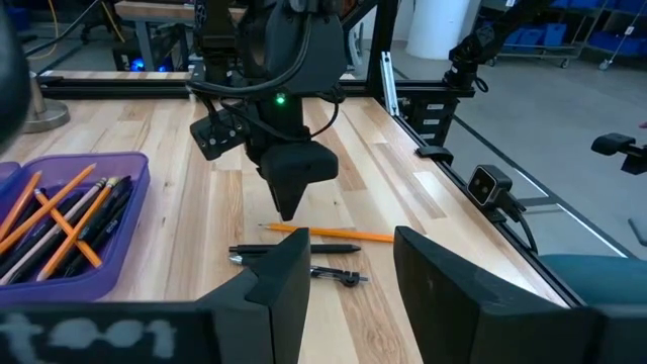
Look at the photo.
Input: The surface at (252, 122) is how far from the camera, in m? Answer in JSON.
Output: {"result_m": 0.303}
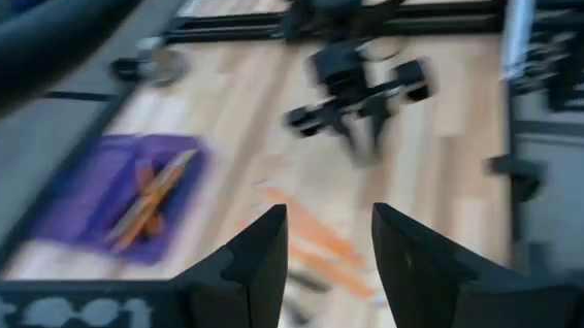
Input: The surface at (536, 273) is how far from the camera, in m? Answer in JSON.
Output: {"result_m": 0.313}
